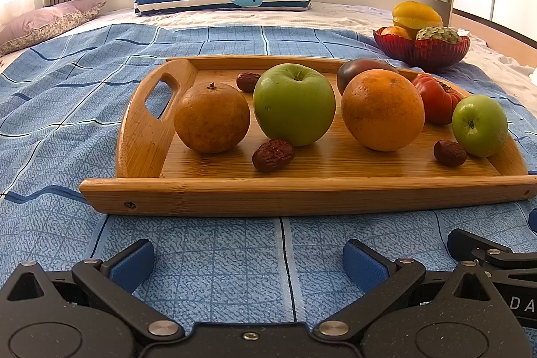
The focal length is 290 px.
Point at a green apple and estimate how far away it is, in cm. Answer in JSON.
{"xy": [293, 97], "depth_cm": 18.7}
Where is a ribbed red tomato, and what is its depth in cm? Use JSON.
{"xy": [440, 99], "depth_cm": 24.4}
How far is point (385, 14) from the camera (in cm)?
115.4
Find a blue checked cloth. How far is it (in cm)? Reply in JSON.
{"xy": [17, 155], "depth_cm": 21.7}
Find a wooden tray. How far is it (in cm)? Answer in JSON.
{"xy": [328, 164], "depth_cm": 20.5}
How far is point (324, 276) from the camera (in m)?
0.138
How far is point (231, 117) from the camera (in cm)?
18.9
